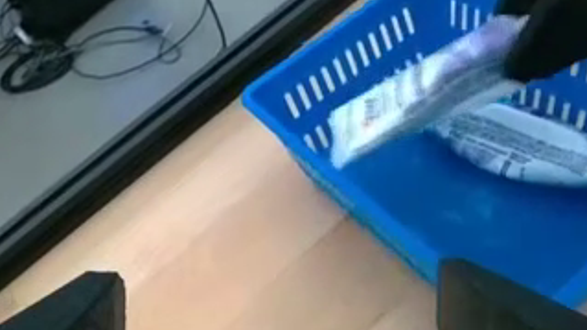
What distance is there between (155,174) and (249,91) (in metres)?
0.097

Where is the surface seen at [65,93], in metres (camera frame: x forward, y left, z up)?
(1.993, 0.792, 0.250)

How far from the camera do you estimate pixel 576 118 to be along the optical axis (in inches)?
10.07

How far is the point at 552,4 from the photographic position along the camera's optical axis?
0.168 metres

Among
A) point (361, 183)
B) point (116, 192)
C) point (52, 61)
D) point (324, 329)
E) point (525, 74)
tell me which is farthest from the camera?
point (52, 61)

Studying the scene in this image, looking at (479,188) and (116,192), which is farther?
(116,192)

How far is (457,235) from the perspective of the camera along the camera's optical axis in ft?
0.828

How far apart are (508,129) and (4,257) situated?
0.811ft

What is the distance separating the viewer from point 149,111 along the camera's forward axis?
0.340 m

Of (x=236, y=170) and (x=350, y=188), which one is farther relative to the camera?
(x=236, y=170)

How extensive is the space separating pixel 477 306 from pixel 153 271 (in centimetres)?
21.4

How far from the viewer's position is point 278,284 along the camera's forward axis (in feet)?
0.857

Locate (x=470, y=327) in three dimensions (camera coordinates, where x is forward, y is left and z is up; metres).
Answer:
(0.097, -0.027, -0.025)

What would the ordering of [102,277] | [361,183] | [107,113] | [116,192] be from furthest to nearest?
[107,113] → [116,192] → [361,183] → [102,277]

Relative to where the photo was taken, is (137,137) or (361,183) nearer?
(361,183)

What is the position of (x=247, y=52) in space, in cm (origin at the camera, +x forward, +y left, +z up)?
(34.8, 2.8, 6.5)

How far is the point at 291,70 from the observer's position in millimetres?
268

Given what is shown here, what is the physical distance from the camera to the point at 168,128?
0.332m

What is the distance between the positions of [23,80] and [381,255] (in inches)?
85.87

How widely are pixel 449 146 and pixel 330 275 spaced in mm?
80

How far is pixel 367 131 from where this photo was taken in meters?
0.225

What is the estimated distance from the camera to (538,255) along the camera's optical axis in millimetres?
238

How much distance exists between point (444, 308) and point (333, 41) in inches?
7.31
